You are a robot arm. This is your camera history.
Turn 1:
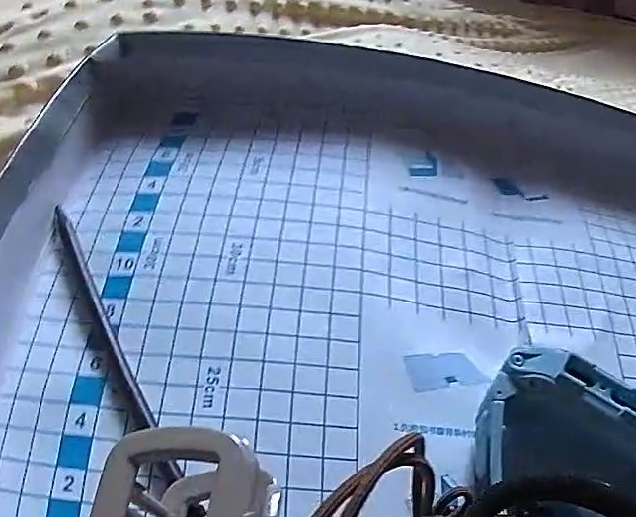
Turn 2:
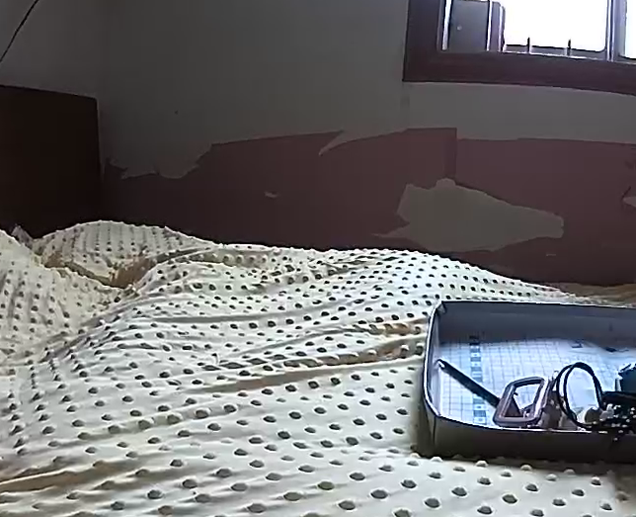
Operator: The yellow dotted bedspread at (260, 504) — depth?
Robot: 0.310 m
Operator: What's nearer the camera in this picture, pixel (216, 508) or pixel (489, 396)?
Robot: pixel (216, 508)
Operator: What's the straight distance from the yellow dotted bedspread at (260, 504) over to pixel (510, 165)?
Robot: 1.175 m
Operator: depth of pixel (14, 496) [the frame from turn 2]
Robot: 0.308 m
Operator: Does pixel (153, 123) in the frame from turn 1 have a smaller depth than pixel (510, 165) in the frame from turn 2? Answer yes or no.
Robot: yes
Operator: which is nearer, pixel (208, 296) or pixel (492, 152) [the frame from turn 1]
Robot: pixel (208, 296)
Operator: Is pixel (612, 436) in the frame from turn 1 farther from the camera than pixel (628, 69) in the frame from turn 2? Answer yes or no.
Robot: no
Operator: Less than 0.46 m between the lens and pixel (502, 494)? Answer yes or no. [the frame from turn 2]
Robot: yes
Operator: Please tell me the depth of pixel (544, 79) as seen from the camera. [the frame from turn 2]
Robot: 1.290 m
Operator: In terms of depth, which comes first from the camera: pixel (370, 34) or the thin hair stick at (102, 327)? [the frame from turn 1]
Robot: the thin hair stick at (102, 327)
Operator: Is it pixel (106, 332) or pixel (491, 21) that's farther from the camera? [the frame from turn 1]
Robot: pixel (491, 21)
